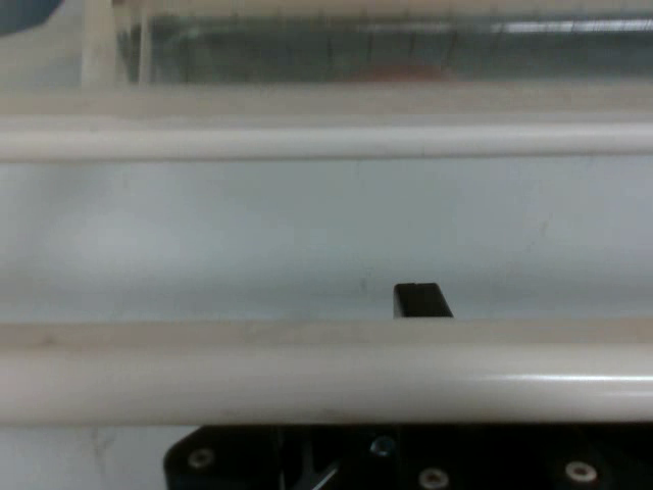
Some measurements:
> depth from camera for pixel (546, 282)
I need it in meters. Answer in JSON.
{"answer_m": 0.274}
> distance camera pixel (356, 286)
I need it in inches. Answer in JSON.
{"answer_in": 10.8}
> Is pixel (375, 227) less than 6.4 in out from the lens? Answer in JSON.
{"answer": false}
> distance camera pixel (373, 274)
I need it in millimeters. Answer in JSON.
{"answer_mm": 276}
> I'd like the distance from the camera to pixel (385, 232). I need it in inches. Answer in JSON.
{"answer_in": 11.2}
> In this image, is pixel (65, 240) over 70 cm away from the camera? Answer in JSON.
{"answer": false}
